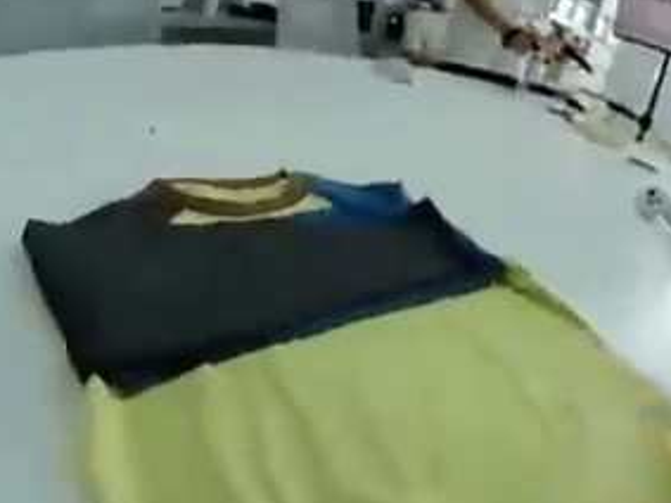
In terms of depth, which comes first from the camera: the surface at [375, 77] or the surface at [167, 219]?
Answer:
the surface at [167, 219]
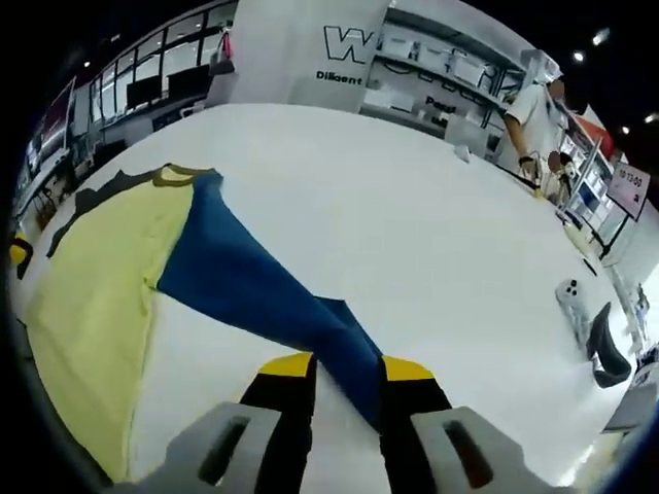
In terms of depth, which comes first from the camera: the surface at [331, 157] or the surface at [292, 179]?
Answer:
the surface at [292, 179]
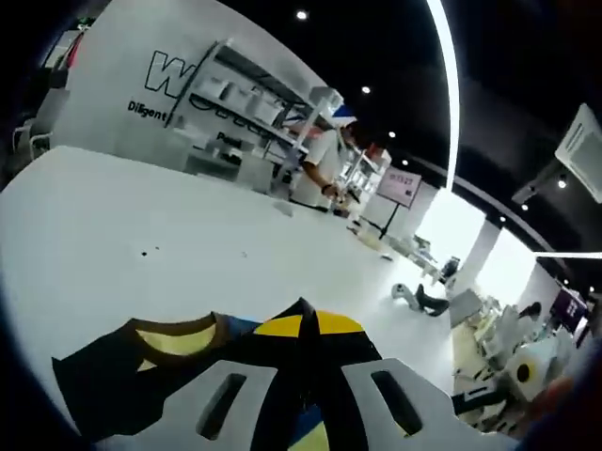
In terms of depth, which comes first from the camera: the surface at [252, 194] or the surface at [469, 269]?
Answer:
the surface at [252, 194]
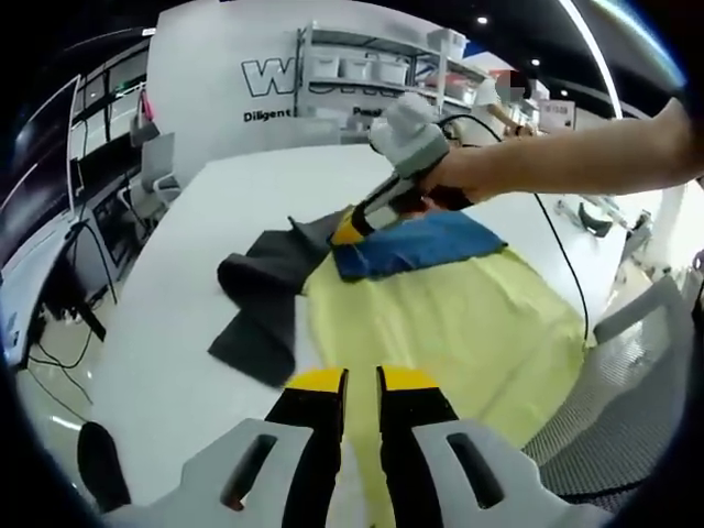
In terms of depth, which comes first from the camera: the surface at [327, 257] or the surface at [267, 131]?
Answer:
the surface at [327, 257]
